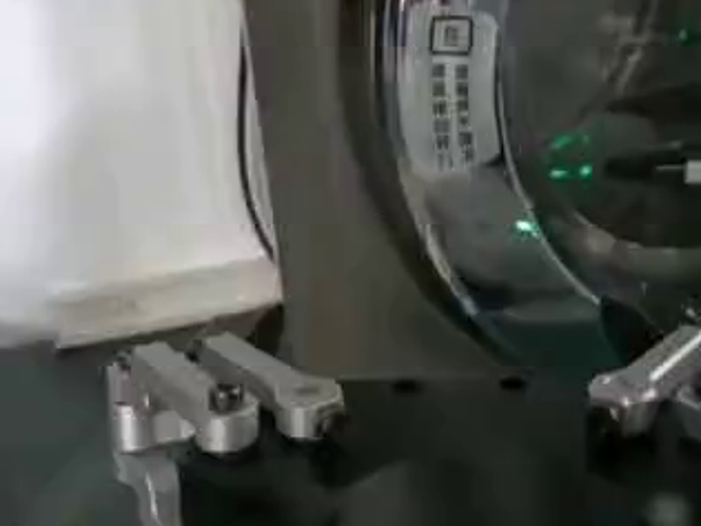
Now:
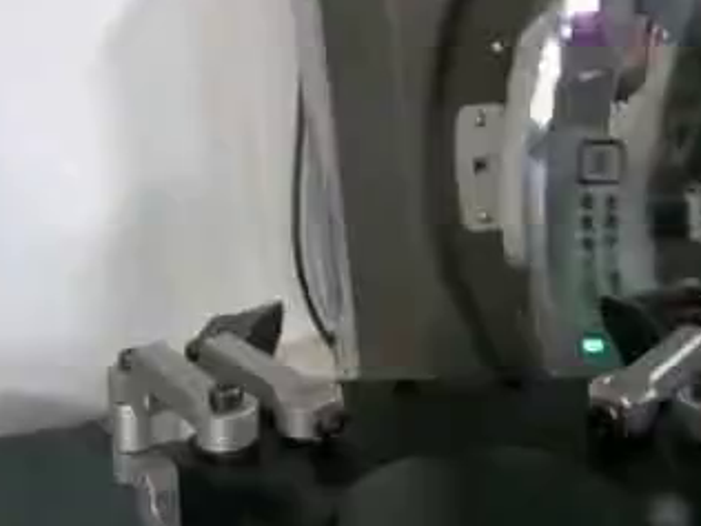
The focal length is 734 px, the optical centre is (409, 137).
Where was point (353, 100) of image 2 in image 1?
[266, 0]
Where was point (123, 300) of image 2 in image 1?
[67, 222]
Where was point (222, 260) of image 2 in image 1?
[168, 182]
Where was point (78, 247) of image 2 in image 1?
[18, 169]
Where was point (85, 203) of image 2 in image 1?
[23, 124]
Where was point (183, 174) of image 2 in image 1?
[124, 94]
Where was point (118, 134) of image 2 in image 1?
[55, 53]
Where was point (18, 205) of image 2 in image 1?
out of view
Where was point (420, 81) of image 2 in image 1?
out of view
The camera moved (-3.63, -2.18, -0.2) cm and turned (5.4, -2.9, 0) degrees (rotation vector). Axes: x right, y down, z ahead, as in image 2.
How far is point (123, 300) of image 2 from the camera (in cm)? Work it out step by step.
In image 1: (67, 222)
Lens distortion: small
With the camera's turn undone = (67, 222) rotated by (-5.4, 2.9, 0) degrees = (106, 290)
Parallax in x = 106 - 123 = -17 px
Pixels from centre = 106 - 409 = -303 px
Depth = (focal length * move right - pixels from centre * move ahead) / parallax = (734 * (-3.63) - (-303) * (-0.2)) / (-17) = (-2664.42 - 60.6) / (-17) = -2725.02 / (-17) = 160.3 cm
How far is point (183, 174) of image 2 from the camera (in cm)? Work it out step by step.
In image 1: (124, 94)
Lens distortion: small
With the camera's turn undone = (124, 94) rotated by (-5.4, 2.9, 0) degrees = (166, 163)
Parallax in x = 166 - 183 = -17 px
Pixels from centre = 166 - 409 = -243 px
Depth = (focal length * move right - pixels from centre * move ahead) / parallax = (734 * (-3.63) - (-243) * (-0.2)) / (-17) = (-2664.42 - 48.6) / (-17) = -2713.02 / (-17) = 159.6 cm
